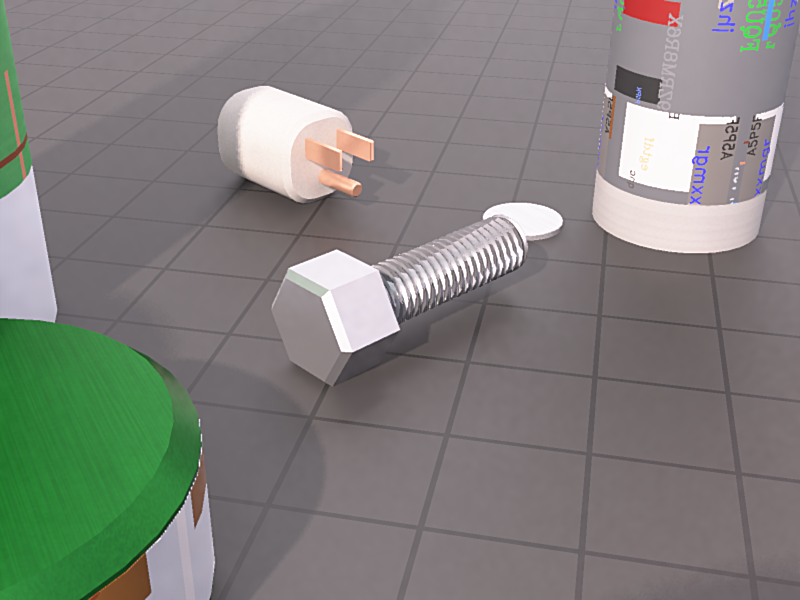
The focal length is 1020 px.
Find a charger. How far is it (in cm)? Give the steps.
Pixel: (290, 144)
Opposite edges: (218, 120), (350, 167)
Span in pixels = sqrt((350 - 218)**2 + (167 - 120)**2) = 140 px
Actual span ~ 4.5 cm
Distance = focal length * actual span / span in pixels = 1020 * 4.5 / 140 = 32.8 cm
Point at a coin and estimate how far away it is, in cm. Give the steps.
Pixel: (530, 219)
Opposite edges: (486, 211), (561, 229)
Span in pixels = sqrt((561 - 486)**2 + (229 - 211)**2) = 77 px
Actual span ~ 2.5 cm
Distance = focal length * actual span / span in pixels = 1020 * 2.5 / 77 = 33.1 cm
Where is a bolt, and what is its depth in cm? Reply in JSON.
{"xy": [364, 302], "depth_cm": 22.5}
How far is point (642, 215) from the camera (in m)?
0.29
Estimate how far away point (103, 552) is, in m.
0.14
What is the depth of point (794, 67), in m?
0.47
